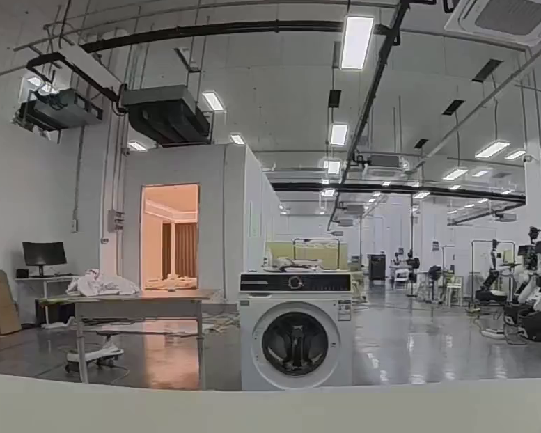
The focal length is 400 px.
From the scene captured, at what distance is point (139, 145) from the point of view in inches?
306.57

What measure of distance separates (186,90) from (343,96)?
3918 millimetres

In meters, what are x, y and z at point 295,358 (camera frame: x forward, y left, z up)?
(2.350, -0.142, -0.881)

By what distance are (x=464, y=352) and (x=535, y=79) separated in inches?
222.96

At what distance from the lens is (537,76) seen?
6.142m

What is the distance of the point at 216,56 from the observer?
7.879 metres

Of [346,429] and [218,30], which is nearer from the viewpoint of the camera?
[346,429]

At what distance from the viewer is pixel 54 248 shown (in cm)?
585.5

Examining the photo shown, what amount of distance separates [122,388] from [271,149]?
829.3cm

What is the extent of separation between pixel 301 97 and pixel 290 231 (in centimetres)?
297.6

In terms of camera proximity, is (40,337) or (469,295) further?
(469,295)

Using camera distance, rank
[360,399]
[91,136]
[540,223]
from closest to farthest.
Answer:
[360,399] < [540,223] < [91,136]

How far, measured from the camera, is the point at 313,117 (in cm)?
872.8

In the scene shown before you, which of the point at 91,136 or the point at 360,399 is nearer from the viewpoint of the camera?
the point at 360,399

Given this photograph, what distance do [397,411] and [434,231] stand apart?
7.477 m

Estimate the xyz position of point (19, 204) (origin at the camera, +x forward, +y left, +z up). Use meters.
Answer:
(5.571, 3.957, 0.385)

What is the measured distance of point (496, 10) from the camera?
3006 mm

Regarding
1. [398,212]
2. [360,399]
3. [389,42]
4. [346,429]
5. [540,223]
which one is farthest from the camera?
[398,212]

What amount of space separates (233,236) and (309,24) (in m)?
3.860

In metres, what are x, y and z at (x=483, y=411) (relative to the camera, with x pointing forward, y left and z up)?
(0.675, -0.445, -0.401)

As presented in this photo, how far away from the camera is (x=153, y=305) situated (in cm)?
205.1

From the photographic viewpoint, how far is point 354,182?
821.5cm

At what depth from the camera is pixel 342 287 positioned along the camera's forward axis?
197.8 centimetres
